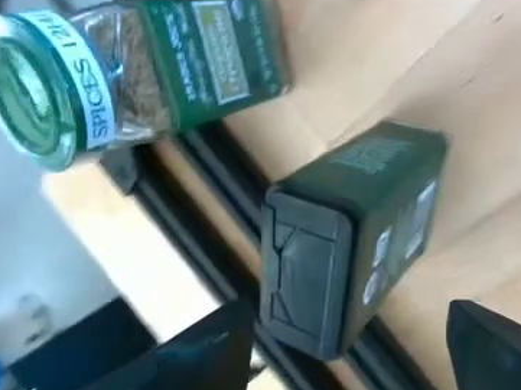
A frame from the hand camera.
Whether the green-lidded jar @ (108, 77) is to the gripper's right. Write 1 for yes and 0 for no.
0
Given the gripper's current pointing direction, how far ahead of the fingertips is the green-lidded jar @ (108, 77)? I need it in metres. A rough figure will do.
0.05 m
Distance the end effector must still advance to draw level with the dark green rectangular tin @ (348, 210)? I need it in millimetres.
14 mm
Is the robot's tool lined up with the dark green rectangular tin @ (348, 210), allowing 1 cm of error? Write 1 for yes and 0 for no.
0
